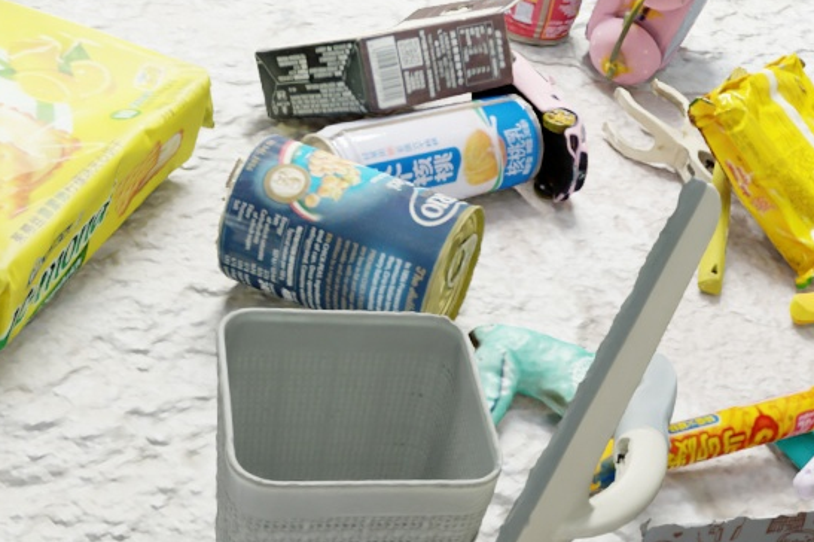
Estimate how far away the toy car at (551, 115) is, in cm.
81.7
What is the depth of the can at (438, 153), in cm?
75.6
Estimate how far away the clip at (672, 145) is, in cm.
86.6
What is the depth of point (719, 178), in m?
0.808
